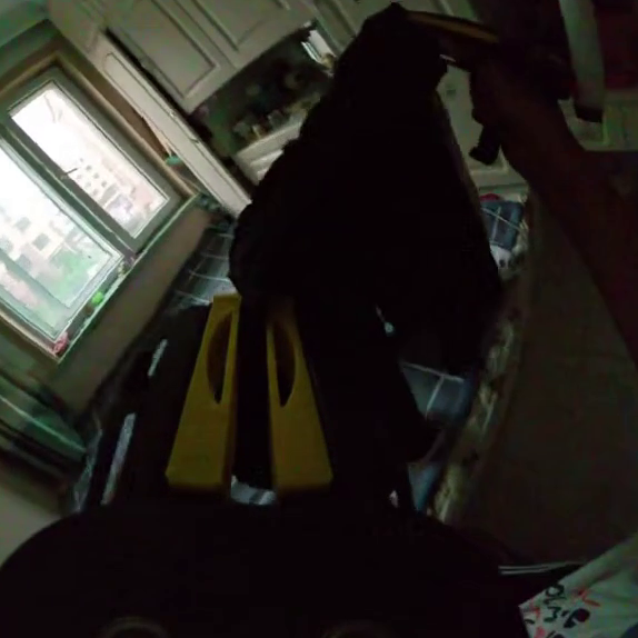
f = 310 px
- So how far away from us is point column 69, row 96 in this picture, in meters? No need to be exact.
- 1.44 meters
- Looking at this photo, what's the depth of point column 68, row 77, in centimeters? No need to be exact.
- 139 centimeters
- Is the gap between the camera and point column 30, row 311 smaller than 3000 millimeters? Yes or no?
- yes
